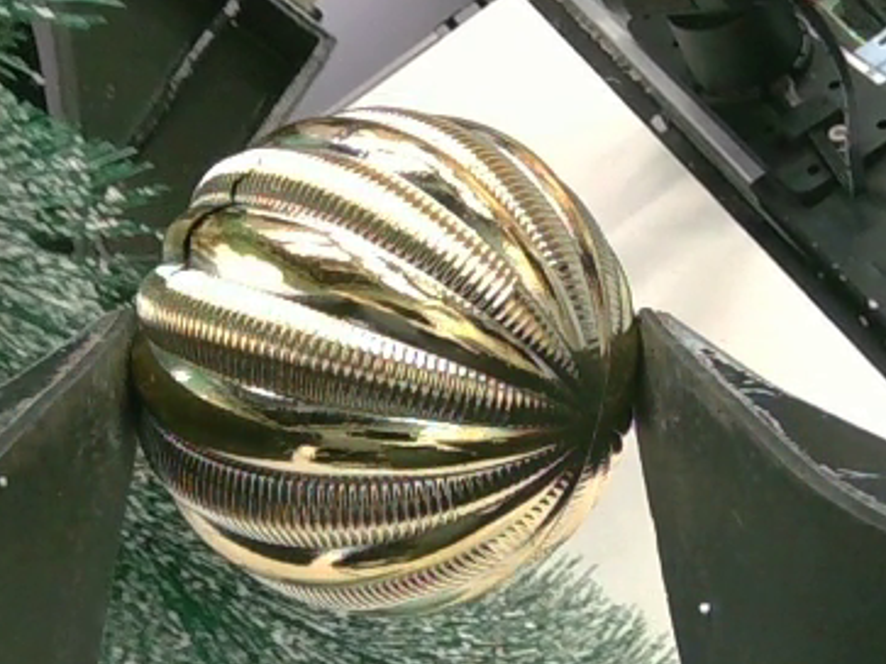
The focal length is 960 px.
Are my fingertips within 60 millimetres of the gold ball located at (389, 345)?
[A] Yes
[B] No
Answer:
[A]
